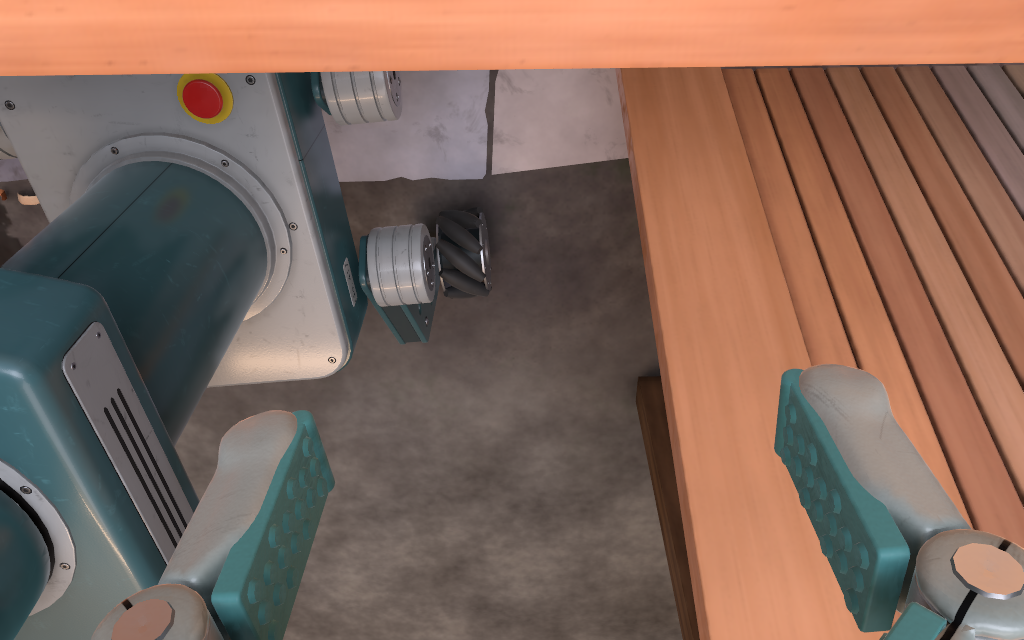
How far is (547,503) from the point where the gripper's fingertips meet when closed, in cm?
151.7

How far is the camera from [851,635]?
517 millimetres

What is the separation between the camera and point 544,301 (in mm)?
1316

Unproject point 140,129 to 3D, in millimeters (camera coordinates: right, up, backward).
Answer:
(-330, 169, -677)

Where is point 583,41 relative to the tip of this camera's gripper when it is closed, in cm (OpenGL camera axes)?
(2.3, 12.7, -18.6)

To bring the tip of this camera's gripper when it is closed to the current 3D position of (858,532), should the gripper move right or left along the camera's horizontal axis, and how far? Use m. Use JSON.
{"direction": "right", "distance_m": 0.035}

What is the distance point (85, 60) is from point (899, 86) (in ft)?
3.001

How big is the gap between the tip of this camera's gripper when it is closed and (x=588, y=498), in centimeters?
151.1

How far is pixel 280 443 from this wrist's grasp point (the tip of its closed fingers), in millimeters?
40

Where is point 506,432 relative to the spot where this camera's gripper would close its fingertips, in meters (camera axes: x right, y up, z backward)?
(-0.016, -0.202, -1.363)

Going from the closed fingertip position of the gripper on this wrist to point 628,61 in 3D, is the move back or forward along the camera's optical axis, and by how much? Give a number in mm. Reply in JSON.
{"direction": "forward", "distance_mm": 190}

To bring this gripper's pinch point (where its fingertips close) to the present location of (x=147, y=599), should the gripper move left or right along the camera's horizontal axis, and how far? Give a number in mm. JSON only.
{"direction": "left", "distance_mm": 48}

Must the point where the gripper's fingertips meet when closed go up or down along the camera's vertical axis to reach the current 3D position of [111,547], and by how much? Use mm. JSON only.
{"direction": "down", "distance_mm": 109}

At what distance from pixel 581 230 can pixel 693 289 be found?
1.763 ft

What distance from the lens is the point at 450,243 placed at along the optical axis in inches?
44.34

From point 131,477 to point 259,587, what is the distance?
382 mm

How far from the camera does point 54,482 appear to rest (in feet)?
1.283

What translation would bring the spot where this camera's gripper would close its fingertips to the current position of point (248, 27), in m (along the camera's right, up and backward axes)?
(-0.110, 0.132, -0.184)

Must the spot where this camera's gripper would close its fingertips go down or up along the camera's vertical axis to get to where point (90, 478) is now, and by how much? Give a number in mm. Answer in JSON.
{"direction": "down", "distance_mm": 66}

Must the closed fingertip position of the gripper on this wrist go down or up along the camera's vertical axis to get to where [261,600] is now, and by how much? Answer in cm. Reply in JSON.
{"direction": "down", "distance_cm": 1.9}
